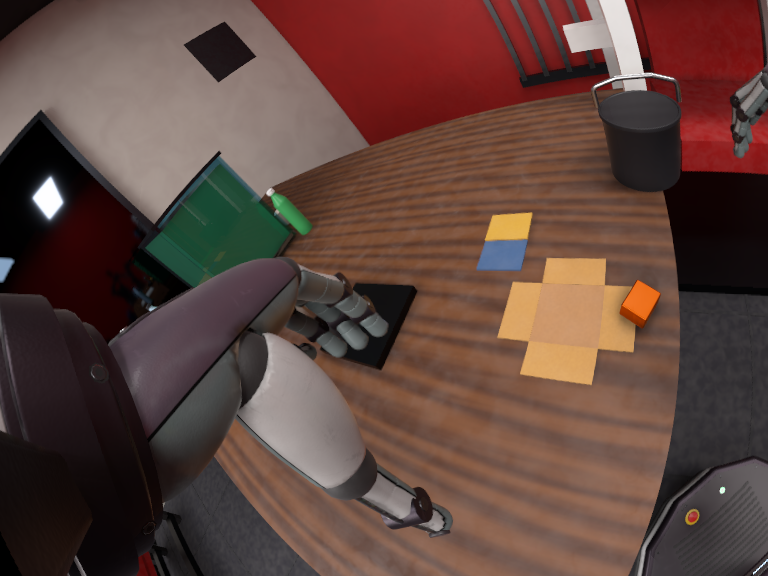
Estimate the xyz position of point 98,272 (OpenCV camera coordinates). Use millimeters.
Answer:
(-2224, -121, 1773)

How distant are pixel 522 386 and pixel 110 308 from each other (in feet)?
9.064

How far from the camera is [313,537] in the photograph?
1.535 ft

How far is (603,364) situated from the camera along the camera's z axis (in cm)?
39.5

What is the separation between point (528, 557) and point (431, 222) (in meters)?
0.779

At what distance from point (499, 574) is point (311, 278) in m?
0.466

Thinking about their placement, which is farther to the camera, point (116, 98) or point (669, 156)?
point (116, 98)

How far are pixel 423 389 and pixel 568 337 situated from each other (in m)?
0.272

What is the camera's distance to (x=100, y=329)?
70.45 inches

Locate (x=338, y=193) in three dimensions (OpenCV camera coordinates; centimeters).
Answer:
(-20.1, -41.7, 135.3)

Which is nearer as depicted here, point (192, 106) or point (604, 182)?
point (604, 182)

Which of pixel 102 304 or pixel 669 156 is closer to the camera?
pixel 669 156

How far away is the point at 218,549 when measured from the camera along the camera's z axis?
1.477 m

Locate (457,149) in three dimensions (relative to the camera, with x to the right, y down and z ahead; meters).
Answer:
(0.256, -0.482, 1.017)

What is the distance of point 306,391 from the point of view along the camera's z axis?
0.081 m

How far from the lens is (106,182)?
68.63 inches

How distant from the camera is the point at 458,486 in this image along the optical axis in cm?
41.3

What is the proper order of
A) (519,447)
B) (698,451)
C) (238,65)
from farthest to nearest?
(238,65) → (698,451) → (519,447)

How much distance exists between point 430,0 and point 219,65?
6.950 ft

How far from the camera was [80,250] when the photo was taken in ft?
5.390

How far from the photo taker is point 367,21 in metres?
2.383

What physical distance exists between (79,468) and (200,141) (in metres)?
3.167

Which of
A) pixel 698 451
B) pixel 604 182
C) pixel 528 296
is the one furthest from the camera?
pixel 698 451
